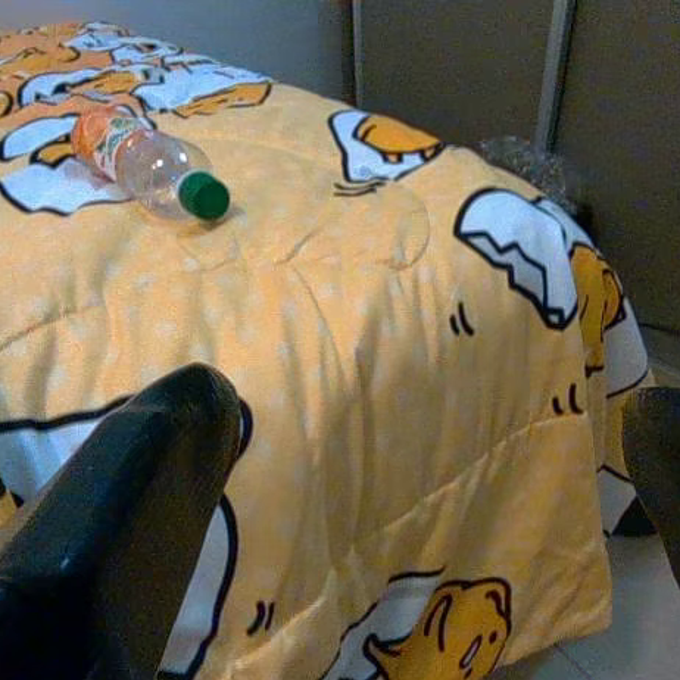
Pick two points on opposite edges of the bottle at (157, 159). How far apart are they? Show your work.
Actual size ≈ 5.3 cm
Edge pixels: (134, 199), (171, 135)
Size in the image = √((171 - 134)² + (199 - 135)²) = 74 px
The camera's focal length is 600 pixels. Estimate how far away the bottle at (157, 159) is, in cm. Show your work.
Distance from the camera = focal length × actual size / size in the image = 600 × 5.3 / 74 = 43.0 cm
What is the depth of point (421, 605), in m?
0.453
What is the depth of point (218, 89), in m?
0.671
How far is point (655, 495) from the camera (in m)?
0.095
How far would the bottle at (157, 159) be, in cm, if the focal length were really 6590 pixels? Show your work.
Distance from the camera = focal length × actual size / size in the image = 6590 × 5.3 / 74 = 472.0 cm
